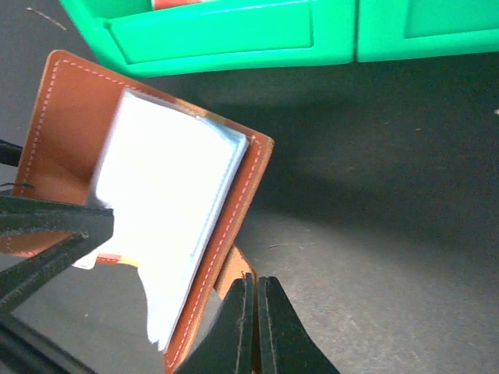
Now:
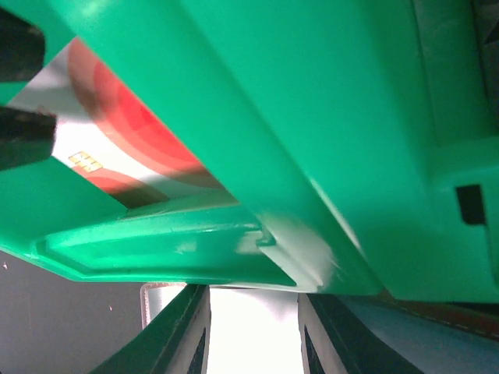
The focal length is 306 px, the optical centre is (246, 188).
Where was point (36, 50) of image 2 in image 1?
out of view
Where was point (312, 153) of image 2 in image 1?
out of view
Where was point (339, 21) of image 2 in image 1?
out of view
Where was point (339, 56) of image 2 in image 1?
out of view
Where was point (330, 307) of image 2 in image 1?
on the gripper
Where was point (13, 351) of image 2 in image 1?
out of view
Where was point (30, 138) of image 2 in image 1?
out of view
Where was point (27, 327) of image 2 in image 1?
out of view
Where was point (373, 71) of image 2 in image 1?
out of view
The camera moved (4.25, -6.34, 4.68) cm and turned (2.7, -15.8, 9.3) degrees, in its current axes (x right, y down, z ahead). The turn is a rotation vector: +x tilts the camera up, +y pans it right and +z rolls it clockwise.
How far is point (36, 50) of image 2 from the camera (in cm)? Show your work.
In image 1: out of view, so can't triangulate
Depth ≈ 7.0 cm
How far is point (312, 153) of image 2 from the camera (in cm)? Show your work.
In image 1: out of view, so can't triangulate
Depth ≈ 3.8 cm
